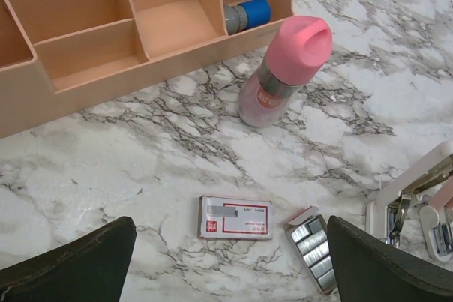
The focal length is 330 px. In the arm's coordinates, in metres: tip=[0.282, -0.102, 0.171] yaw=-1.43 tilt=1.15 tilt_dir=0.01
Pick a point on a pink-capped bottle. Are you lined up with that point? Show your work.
Pink-capped bottle: at (299, 50)
Spot straight below the gripper: (184, 247)
Offset right in the picture ≈ 0.054 m
Offset up in the picture ≈ 0.125 m
Picture right, in the arm's axes = (cos(yaw), sin(yaw)) = (cos(-1.43), sin(-1.43)) = (0.140, -0.990)
Picture up, in the arm's axes = (-sin(yaw), cos(yaw)) = (0.990, 0.140)
Move = offset right * picture right + offset up * picture up = 0.054 * (0.140, -0.990) + 0.125 * (0.990, 0.140) = (0.131, -0.036) m
Target = tip + move = (0.282, -0.102) + (0.131, -0.036) = (0.413, -0.138) m
Length of the move = sqrt(0.131^2 + (-0.036)^2) = 0.136 m
Lined up (within 0.02 m)? 0.136 >= 0.02, so no
